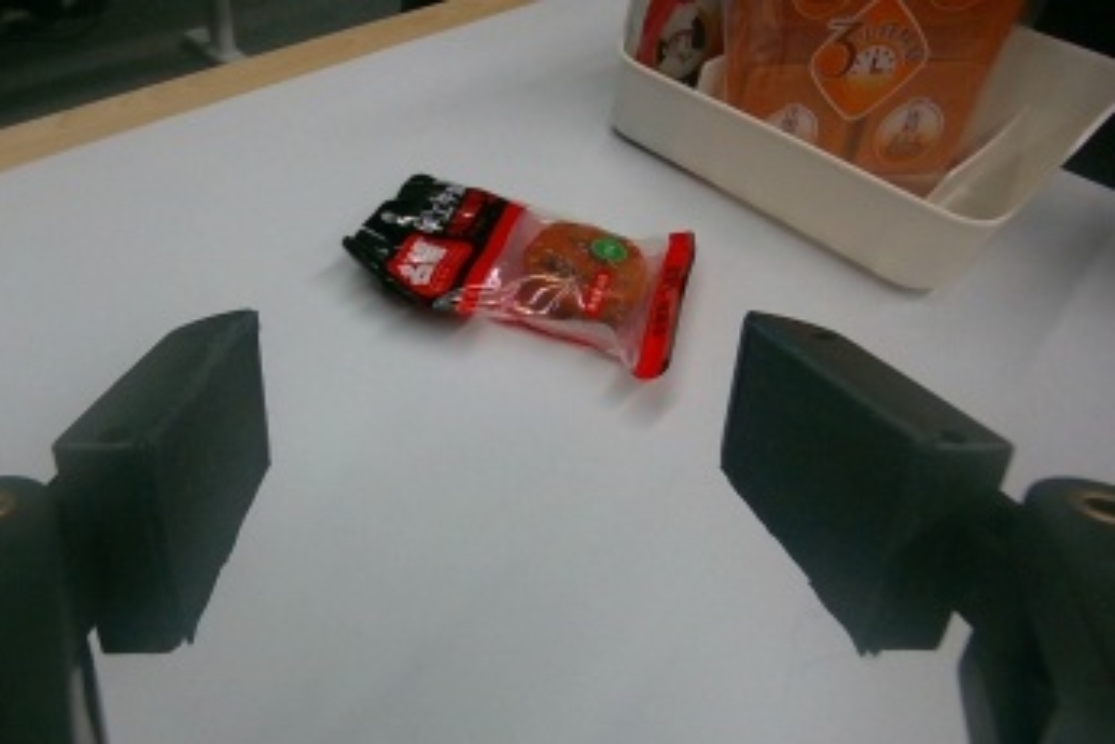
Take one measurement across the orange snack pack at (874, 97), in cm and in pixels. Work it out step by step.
Physical size ≈ 12.9 cm
Edges: (728, 97), (974, 97)
Apparent size = 974 − 728 = 246 px
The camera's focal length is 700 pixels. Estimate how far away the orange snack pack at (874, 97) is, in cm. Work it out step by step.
Depth = focal length × physical size ÷ apparent size = 700 × 12.9 ÷ 246 = 36.7 cm
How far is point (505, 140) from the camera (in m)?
0.430
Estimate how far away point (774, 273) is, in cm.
36.8
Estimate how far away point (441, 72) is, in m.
0.479
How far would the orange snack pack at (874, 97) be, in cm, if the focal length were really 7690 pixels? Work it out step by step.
Depth = focal length × physical size ÷ apparent size = 7690 × 12.9 ÷ 246 = 403.3 cm
